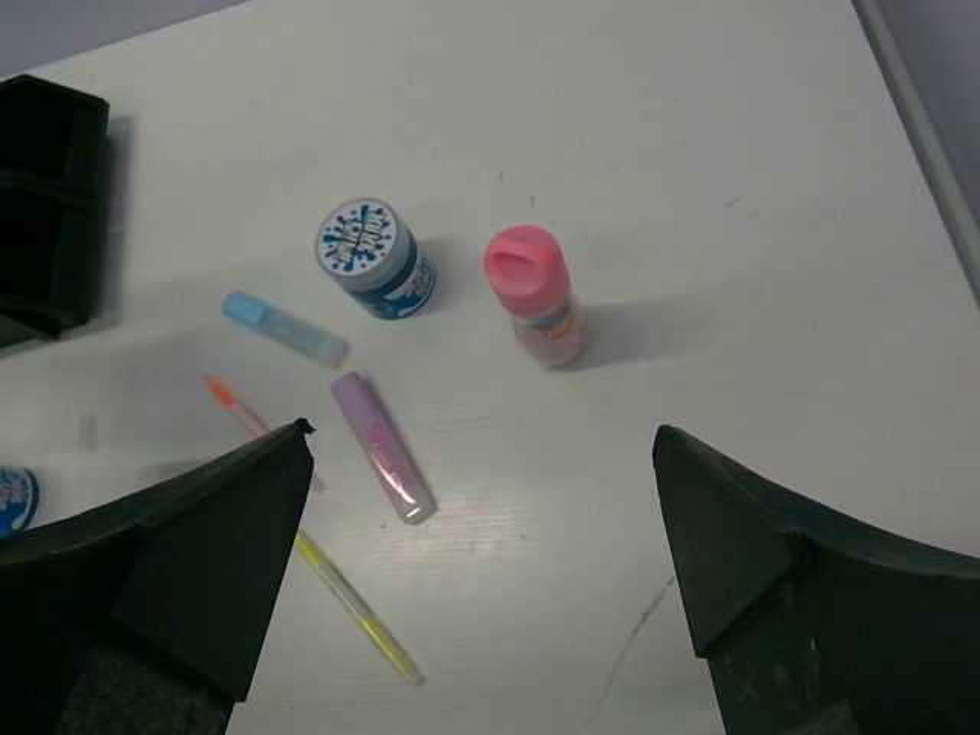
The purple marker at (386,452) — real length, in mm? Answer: 120 mm
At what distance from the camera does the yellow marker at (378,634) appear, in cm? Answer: 38.9 cm
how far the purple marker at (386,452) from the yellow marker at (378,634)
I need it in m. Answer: 0.118 m
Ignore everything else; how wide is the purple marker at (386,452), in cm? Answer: 2.5 cm
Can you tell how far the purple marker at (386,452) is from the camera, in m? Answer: 0.413 m
